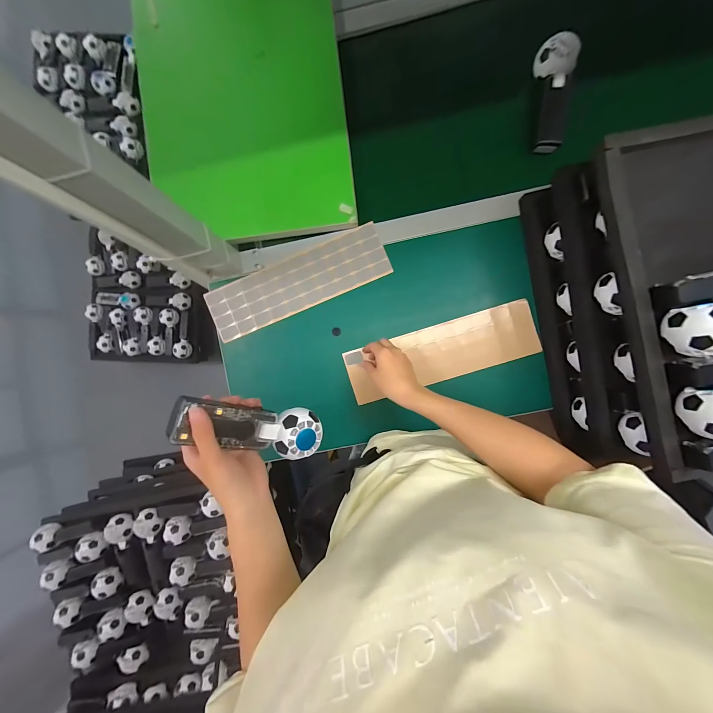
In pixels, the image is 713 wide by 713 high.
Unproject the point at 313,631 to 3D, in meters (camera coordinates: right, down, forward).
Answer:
(-0.030, 0.189, 0.207)

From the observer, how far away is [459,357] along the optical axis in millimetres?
543

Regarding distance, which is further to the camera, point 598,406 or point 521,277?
point 521,277

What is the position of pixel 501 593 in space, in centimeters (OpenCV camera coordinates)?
(8.9, 14.6, 18.5)

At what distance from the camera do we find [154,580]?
750 millimetres

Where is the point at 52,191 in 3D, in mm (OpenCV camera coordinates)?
(-257, -140, 255)

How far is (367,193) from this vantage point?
71.9 centimetres

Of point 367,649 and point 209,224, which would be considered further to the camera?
point 209,224

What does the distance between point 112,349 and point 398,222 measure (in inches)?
46.07

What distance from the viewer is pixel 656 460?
0.378 metres

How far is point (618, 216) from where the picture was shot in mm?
361

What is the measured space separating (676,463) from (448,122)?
2.361 ft

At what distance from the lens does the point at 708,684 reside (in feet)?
0.427

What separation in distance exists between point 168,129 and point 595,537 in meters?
0.805

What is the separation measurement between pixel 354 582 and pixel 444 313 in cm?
45.5

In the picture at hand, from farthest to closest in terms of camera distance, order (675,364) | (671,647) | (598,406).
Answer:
(598,406) → (675,364) → (671,647)

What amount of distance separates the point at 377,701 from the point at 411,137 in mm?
855

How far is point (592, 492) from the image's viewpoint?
0.259m

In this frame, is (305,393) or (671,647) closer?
(671,647)

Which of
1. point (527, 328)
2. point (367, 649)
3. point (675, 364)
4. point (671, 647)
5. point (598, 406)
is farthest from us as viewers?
point (527, 328)

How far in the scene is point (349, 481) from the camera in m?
0.459

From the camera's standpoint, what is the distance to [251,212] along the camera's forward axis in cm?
67.7

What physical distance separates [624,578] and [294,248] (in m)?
0.558
